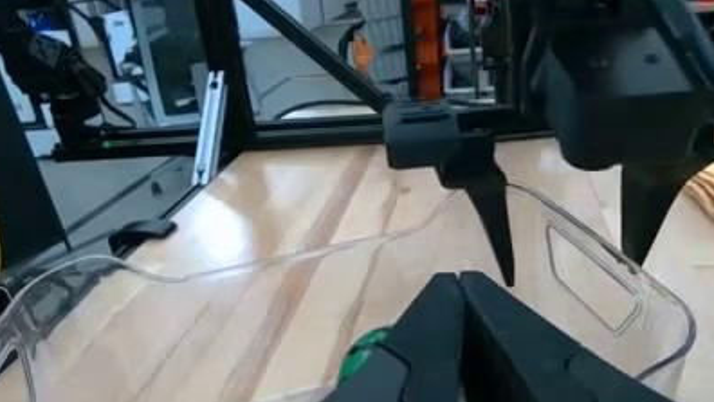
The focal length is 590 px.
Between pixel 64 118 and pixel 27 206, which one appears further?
pixel 27 206

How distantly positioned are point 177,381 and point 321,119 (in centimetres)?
46.4

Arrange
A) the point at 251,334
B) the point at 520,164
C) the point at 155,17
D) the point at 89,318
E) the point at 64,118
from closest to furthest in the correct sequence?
the point at 251,334, the point at 89,318, the point at 520,164, the point at 64,118, the point at 155,17

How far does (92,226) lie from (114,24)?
1.422 metres

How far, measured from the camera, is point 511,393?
0.069m

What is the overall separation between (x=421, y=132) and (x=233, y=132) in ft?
1.726

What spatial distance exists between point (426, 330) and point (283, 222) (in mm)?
481

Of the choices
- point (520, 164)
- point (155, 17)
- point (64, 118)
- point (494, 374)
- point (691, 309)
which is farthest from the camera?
point (155, 17)

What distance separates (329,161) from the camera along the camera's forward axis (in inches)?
27.10

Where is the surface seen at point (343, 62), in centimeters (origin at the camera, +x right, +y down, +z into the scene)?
(-1.5, -16.4, 69.2)

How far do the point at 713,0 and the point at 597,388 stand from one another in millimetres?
2188

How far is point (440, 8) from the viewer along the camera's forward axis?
2.183 m

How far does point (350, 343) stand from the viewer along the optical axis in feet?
1.225

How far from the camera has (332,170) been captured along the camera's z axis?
0.662 metres

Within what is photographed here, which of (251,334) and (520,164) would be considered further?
(520,164)

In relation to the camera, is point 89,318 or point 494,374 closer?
point 494,374

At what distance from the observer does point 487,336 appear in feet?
0.259

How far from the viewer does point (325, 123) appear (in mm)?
761

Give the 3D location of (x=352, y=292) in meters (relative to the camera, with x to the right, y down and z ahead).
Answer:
(-0.002, 0.066, 0.426)

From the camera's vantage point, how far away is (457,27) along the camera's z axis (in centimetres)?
216.0

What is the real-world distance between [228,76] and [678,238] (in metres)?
0.532

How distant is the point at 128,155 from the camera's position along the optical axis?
80.6cm

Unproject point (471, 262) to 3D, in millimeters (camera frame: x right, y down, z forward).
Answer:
(88, 47, 442)
